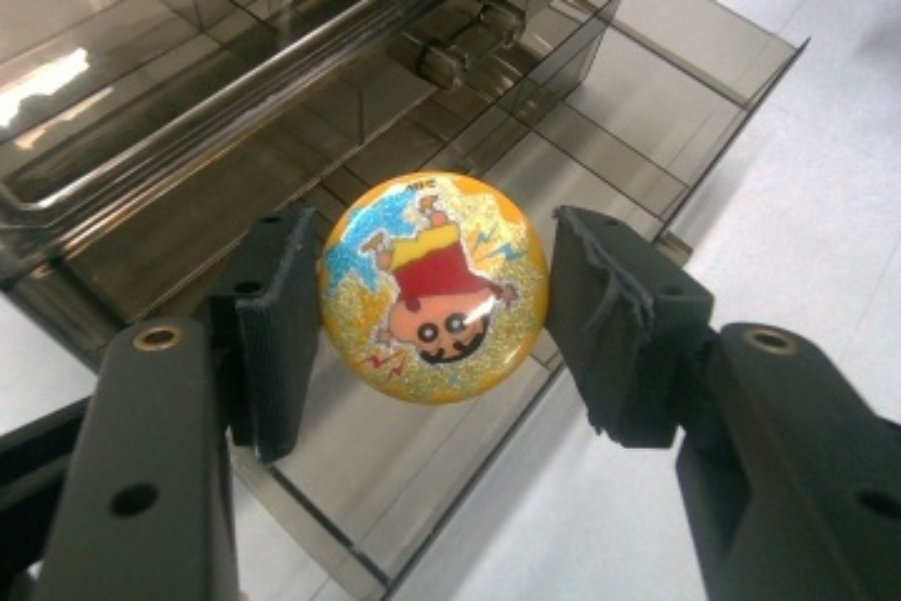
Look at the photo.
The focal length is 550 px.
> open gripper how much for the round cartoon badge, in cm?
4.0 centimeters
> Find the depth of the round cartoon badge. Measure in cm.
9.3 centimeters
